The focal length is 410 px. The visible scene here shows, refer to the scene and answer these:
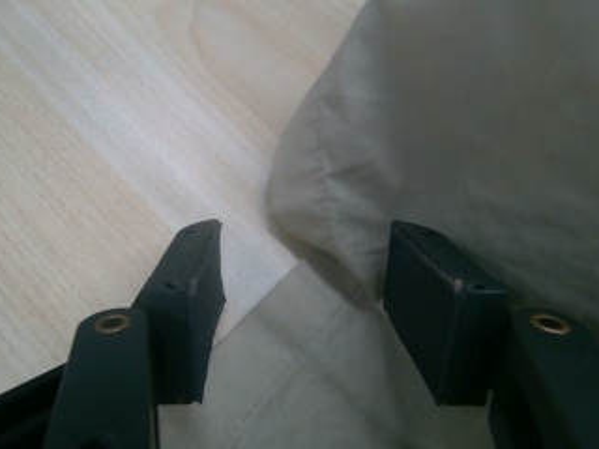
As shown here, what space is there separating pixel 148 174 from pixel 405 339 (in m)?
0.09

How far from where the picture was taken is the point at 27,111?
123mm

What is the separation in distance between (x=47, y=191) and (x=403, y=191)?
0.10m

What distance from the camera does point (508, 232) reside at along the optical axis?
73 mm

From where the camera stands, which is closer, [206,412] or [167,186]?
[206,412]

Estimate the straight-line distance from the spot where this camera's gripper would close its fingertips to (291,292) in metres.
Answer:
0.01

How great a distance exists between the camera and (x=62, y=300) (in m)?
0.10

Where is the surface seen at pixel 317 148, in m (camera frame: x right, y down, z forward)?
(0.004, -0.017, 0.092)

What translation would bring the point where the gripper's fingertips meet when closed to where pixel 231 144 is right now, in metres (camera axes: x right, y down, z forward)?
(-0.022, -0.033, 0.019)

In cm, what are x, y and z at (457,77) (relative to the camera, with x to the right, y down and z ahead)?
(2.6, -2.4, 6.9)

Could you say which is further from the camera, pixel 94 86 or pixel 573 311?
pixel 94 86

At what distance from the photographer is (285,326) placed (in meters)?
0.10

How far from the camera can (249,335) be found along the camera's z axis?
0.09 m

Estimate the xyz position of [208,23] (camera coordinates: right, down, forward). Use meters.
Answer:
(-0.035, -0.078, 0.154)

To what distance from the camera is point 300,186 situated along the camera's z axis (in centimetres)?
9.6

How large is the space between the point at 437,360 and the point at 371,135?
0.148ft

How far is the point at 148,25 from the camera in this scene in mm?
148

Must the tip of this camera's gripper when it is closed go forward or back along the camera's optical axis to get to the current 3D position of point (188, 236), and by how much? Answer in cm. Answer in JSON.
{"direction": "back", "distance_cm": 2.3}

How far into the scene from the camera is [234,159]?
5.12 inches

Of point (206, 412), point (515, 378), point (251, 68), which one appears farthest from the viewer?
point (251, 68)

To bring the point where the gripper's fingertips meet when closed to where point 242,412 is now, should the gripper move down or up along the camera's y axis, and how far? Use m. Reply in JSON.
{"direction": "down", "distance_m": 0.034}

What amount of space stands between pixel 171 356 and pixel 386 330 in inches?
2.06

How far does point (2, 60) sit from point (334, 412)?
0.494ft

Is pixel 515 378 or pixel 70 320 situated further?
pixel 70 320

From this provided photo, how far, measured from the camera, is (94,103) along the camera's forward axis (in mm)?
129

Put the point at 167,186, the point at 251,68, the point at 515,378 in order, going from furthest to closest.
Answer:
the point at 251,68, the point at 167,186, the point at 515,378

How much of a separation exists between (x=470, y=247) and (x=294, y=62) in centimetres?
10.4
